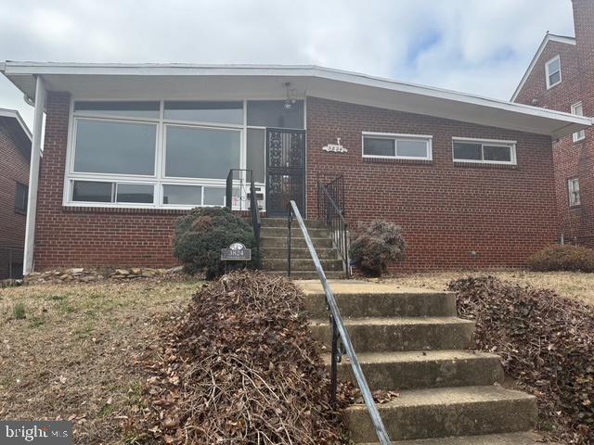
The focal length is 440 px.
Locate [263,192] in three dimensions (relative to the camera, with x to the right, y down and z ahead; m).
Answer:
(-0.77, -0.68, 9.99)

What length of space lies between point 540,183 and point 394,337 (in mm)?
9533

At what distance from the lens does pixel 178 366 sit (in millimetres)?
3125

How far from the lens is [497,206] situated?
10797mm

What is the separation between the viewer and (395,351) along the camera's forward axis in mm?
3535

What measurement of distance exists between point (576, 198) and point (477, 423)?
17.0m

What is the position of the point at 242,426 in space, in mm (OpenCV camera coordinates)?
(-306, 1152, 2479)

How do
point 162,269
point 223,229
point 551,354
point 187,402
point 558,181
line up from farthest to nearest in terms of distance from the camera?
point 558,181
point 162,269
point 223,229
point 551,354
point 187,402

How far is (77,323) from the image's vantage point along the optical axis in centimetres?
436

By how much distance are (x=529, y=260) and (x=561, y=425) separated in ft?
27.4

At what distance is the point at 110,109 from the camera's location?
9734 millimetres

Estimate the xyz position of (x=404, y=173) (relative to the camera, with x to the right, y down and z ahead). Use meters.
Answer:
(2.54, -1.15, 10.43)

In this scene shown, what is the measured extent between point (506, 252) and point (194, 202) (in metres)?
7.54

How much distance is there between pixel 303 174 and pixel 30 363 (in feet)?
24.3

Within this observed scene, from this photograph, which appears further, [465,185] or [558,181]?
[558,181]

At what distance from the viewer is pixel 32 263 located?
28.8 feet

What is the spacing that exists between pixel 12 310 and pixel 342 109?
25.8ft

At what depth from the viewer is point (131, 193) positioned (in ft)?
31.2

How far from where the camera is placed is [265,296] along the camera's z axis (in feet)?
12.8

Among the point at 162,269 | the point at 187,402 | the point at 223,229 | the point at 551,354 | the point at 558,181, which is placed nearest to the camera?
the point at 187,402

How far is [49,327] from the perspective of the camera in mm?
4230

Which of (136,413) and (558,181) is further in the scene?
(558,181)
